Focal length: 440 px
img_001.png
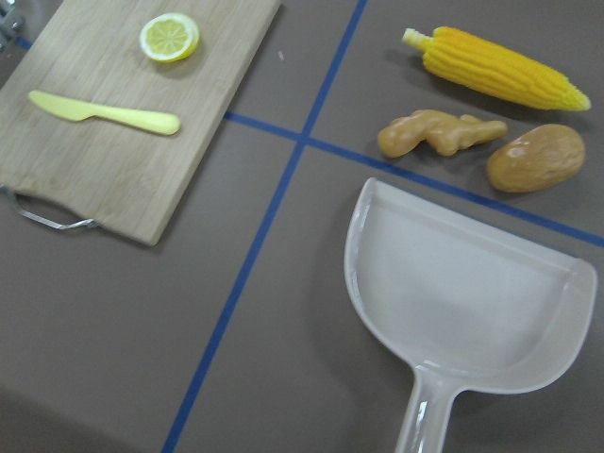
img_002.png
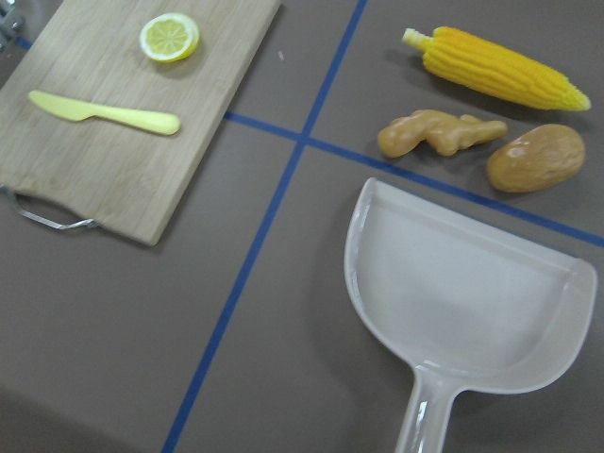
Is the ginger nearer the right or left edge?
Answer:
Right.
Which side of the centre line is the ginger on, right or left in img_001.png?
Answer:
Right.
